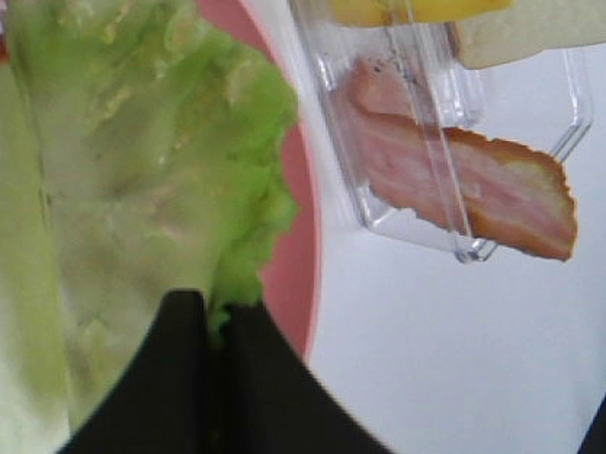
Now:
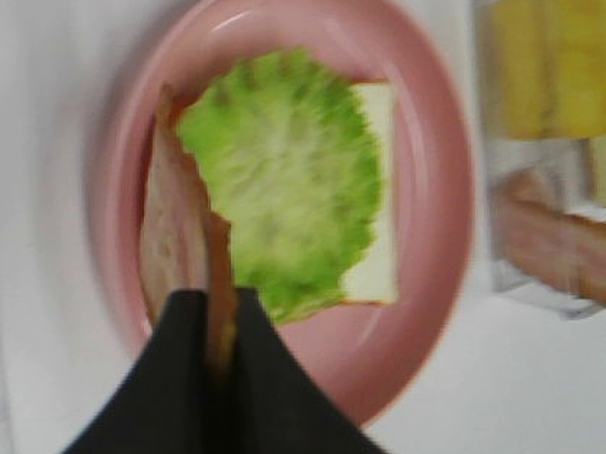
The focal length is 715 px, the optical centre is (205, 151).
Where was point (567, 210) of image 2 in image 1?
[439, 122]
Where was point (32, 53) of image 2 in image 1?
out of view
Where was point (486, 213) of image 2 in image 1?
[326, 134]
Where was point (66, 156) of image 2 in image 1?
out of view
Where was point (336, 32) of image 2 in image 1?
out of view
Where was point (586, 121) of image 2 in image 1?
out of view
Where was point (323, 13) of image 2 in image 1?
out of view
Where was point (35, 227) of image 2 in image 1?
out of view
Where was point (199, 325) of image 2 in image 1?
on the gripper
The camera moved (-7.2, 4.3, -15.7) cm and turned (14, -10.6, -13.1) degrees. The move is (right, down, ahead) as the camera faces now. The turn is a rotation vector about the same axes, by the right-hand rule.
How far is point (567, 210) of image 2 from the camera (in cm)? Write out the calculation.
Same point in image 1: (439, 122)
Lens distortion: small
Without the rotation = (439, 122) rotated by (-14, 10.6, 13.1) degrees = (586, 380)
Disparity in y = 380 - 210 = 170 px
Pixels from centre = 380 - 151 = 229 px
Depth = (focal length × move down - pixels from centre × move ahead) / disparity = (715 × 4.3 - 229 × (-15.7)) / 170 = (3074.5 - (-3595.3)) / 170 = 6669.8 / 170 = 39.2 cm
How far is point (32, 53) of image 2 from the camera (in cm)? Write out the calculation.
Same point in image 1: out of view, so can't triangulate
Depth ≈ 28.3 cm
